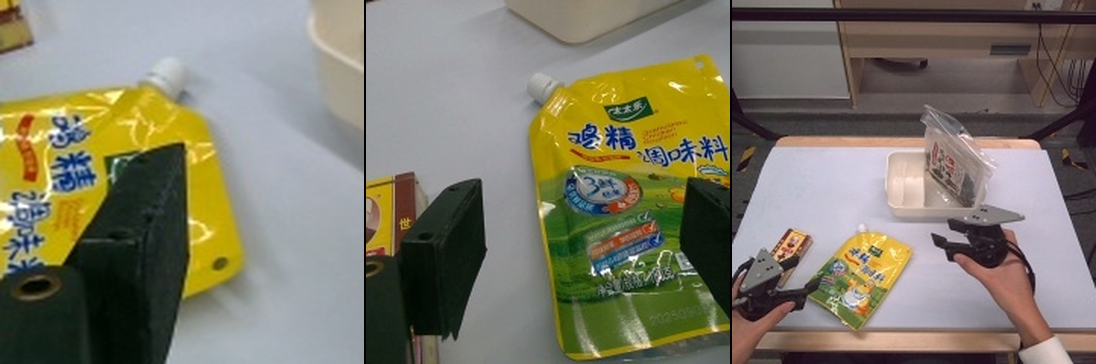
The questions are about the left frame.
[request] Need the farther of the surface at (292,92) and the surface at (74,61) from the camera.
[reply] surface at (74,61)
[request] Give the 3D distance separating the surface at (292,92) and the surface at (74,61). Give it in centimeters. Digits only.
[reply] 13.8
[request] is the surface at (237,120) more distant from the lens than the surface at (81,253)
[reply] yes
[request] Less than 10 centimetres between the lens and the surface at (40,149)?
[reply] no
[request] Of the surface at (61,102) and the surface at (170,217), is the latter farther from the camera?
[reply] no
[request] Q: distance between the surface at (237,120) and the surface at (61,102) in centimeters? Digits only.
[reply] 9.4
